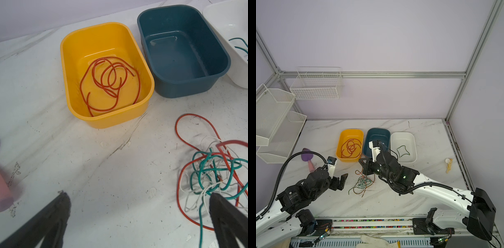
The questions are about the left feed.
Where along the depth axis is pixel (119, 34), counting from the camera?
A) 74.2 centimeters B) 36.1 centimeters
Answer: B
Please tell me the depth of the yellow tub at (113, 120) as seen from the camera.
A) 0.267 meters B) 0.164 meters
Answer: A
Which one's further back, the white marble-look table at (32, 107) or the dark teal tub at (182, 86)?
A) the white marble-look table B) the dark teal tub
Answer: A
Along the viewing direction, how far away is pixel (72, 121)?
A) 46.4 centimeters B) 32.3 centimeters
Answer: B
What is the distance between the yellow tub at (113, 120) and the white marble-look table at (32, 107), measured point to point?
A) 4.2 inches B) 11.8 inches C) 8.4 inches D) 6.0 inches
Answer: C
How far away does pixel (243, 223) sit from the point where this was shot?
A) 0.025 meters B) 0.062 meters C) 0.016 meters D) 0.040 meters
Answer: B
